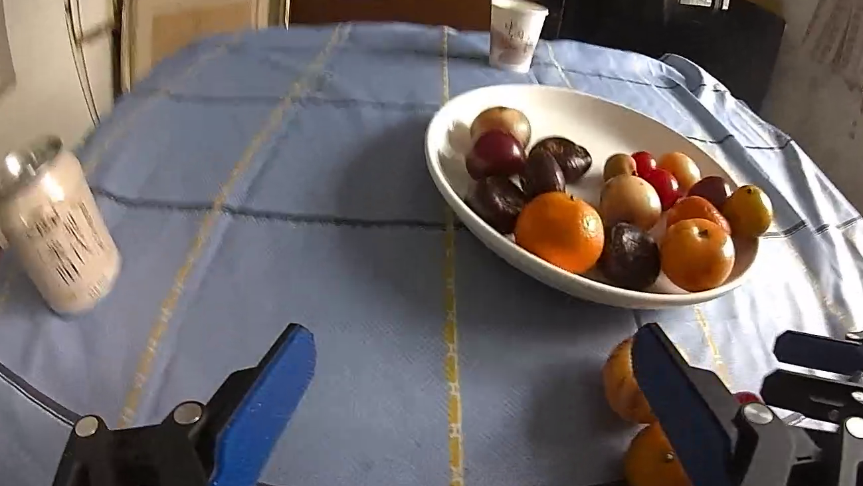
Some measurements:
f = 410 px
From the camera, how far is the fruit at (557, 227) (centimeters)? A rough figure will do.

20

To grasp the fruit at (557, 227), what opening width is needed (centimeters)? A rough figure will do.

5

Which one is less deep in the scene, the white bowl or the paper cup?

white bowl

